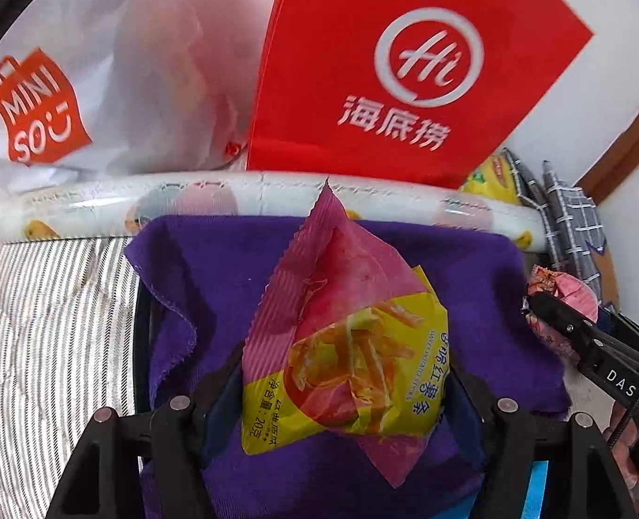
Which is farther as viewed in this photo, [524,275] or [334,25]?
[524,275]

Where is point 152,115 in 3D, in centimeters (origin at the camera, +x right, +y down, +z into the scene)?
(-11.4, -9.7, 15.1)

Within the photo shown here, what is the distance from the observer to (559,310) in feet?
0.453

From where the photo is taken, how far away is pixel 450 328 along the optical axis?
0.220 meters

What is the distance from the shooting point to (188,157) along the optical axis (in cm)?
20.1

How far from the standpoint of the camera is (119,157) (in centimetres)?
15.7

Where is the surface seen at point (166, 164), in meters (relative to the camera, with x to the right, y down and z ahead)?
(-0.115, -0.072, 0.185)

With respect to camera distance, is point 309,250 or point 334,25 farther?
point 334,25

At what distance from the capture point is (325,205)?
103mm

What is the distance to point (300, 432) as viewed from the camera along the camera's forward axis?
80 mm

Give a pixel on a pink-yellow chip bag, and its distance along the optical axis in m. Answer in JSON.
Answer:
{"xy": [345, 356], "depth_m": 0.083}

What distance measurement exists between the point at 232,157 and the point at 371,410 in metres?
0.257

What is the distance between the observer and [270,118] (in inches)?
7.86

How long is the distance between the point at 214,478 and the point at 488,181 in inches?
15.91

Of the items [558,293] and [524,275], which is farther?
[524,275]

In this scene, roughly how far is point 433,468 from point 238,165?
0.307 meters

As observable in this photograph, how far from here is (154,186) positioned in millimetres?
166

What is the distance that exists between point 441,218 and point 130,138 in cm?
25.5
